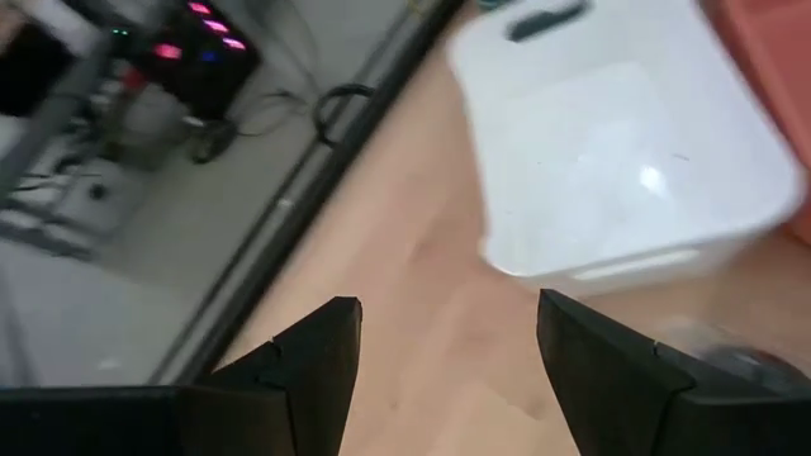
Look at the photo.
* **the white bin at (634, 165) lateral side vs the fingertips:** right
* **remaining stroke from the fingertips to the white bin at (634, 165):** 178 mm
